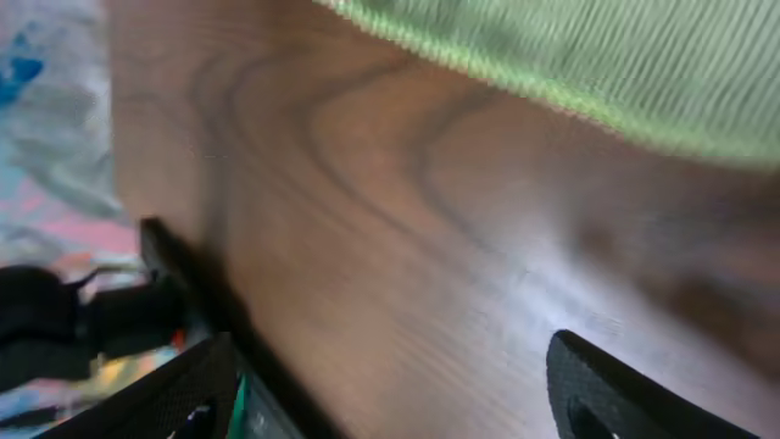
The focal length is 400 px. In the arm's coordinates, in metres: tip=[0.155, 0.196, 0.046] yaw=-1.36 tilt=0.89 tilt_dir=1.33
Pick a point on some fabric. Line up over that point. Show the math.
Fabric: pixel (662, 66)
Where the gripper would land: (516, 310)
Gap right in the picture ≈ 0.039 m
Gap up in the picture ≈ 0.073 m
Picture right, in the arm's axes = (cos(yaw), sin(yaw)) = (cos(-1.36), sin(-1.36)) = (0.209, -0.978)
Picture up, in the arm's axes = (-sin(yaw), cos(yaw)) = (0.978, 0.209)
Move = gap right × picture right + gap up × picture up = 0.039 × (0.209, -0.978) + 0.073 × (0.978, 0.209) = (0.080, -0.023) m
Target = tip + move = (0.155, 0.196) + (0.080, -0.023) = (0.235, 0.173) m
Length of the move = √(0.080² + (-0.023)²) = 0.083 m
Lined up already (within 0.02 m)? 0.083 ≥ 0.02, so no
